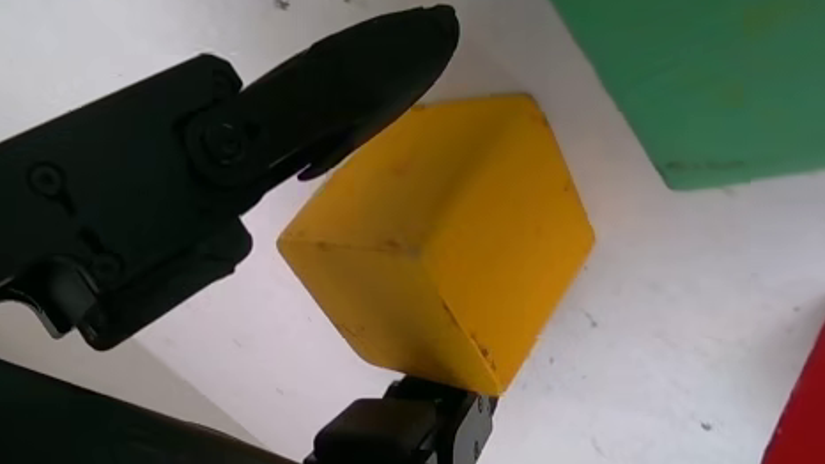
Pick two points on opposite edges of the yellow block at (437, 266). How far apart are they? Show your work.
Real size ~ 7.0 cm
Edge pixels: (346, 338), (566, 165)
Size in pixels = sqrt((566 - 346)**2 + (338 - 165)**2) = 280 px
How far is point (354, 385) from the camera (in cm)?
38.7
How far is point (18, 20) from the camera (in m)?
0.281
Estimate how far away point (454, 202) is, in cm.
14.3
